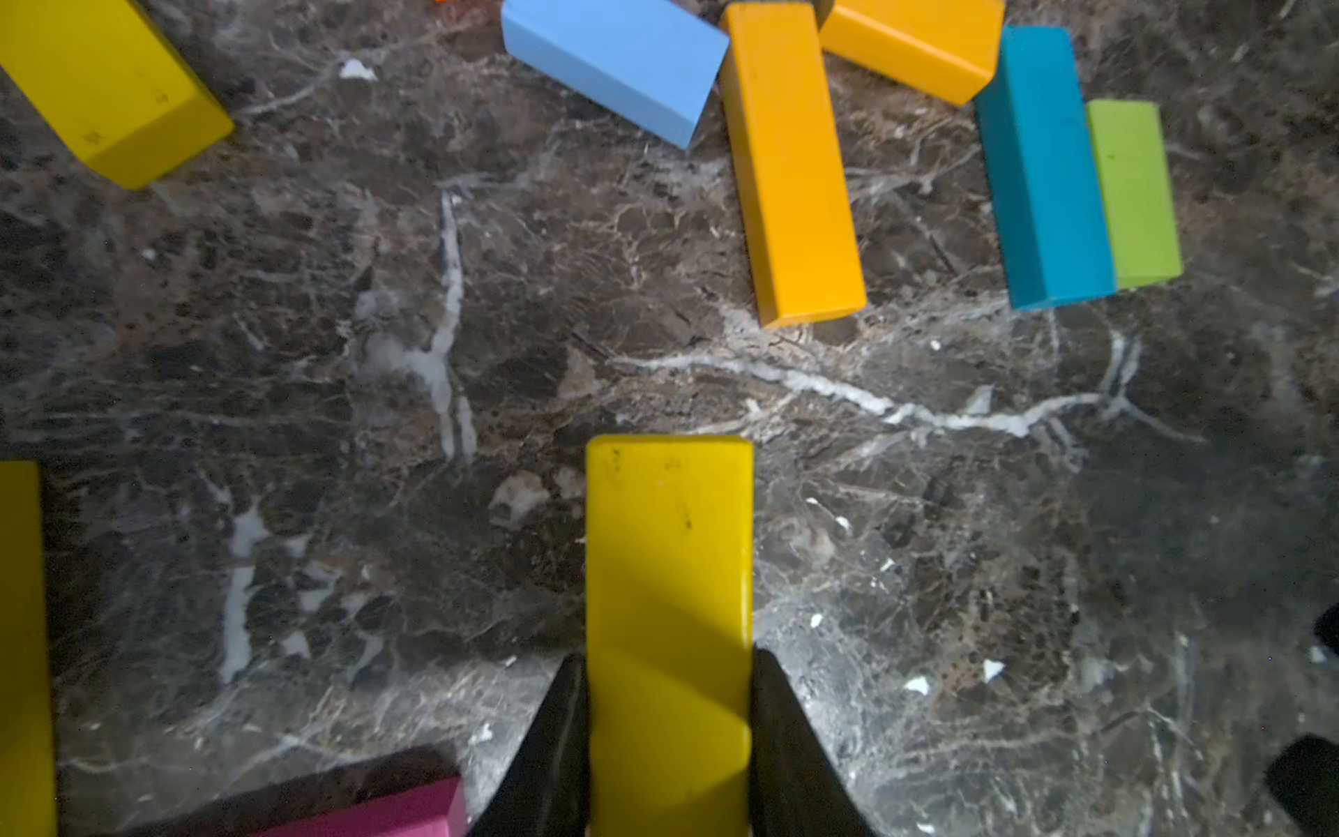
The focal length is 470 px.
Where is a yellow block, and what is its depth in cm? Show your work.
Pixel: (671, 486)
Edges: (587, 636), (751, 636)
Apparent size = 751 - 587 = 164 px
Real size ~ 2.9 cm
Distance = focal length * real size / apparent size = 470 * 2.9 / 164 = 8.3 cm
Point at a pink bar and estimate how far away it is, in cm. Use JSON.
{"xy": [425, 812], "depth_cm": 11.2}
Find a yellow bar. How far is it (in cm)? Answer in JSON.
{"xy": [114, 88], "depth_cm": 10.9}
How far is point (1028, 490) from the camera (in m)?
0.164
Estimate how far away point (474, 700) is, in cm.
12.6
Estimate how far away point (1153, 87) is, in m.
0.191
